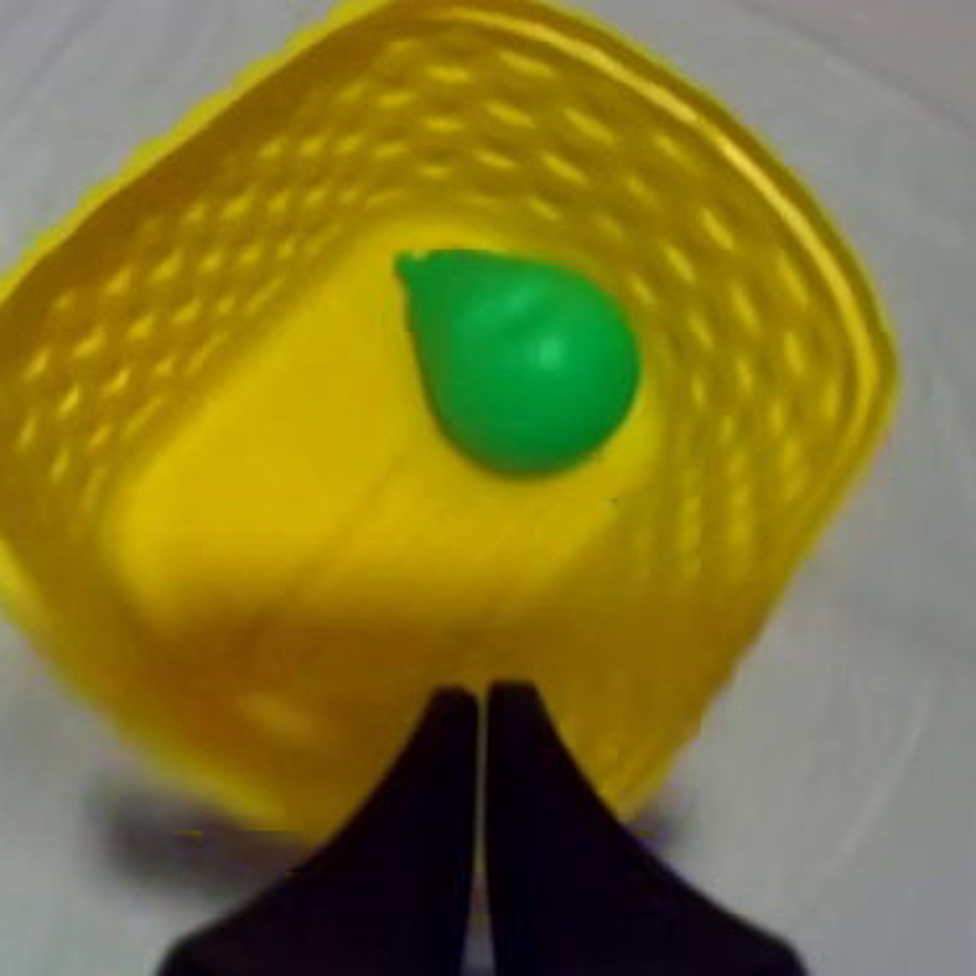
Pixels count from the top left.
Edge to edge, how wide is the pear?
approximately 6.4 centimeters
how far the yellow basket at (66, 497) from the pear at (525, 362)
approximately 13.2 centimeters
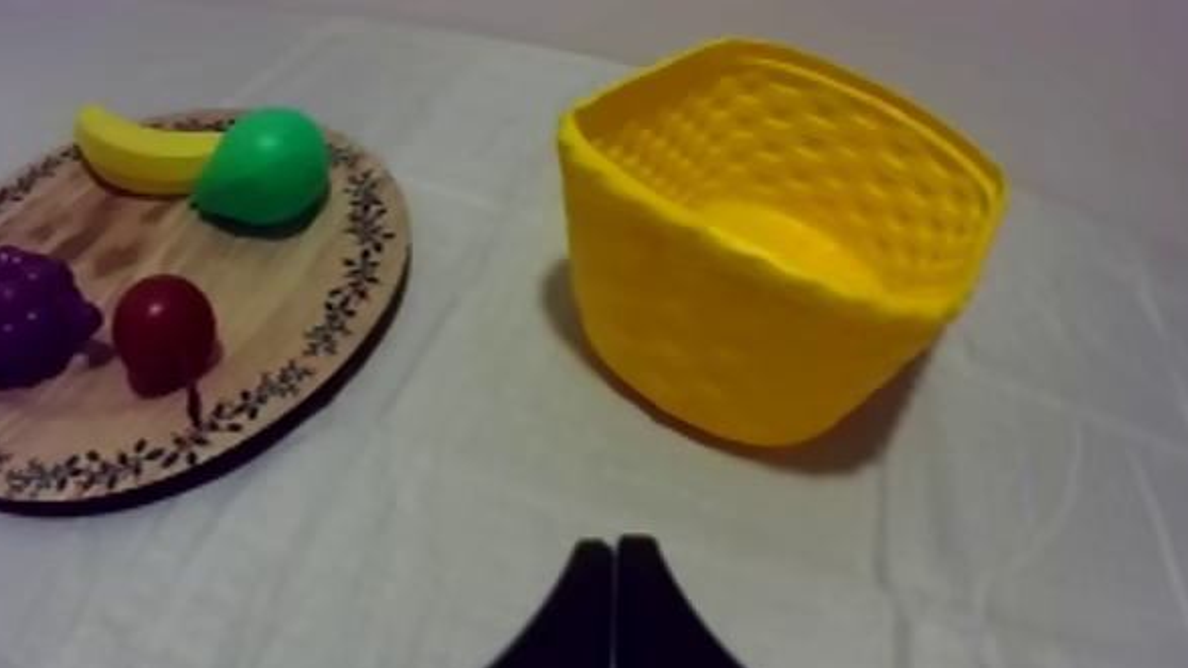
Edge to edge, how wide is the yellow basket?
approximately 16.0 centimeters
